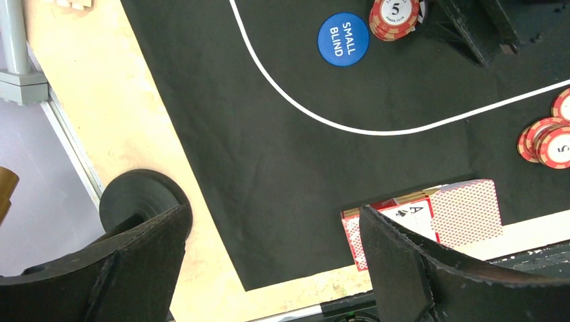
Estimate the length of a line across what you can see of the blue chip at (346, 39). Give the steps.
Real span ≈ 4.8 cm
Opposite edges: (317, 39), (368, 39)
Span in the image = 368 - 317 = 51 px
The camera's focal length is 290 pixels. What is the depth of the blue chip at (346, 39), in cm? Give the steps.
Depth = focal length · real span / span in the image = 290 · 4.8 / 51 = 27.3 cm
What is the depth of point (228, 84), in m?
0.30
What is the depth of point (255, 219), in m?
0.33
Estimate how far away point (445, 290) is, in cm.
7.0
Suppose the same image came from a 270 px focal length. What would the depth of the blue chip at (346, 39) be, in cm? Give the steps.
Depth = focal length · real span / span in the image = 270 · 4.8 / 51 = 25.4 cm
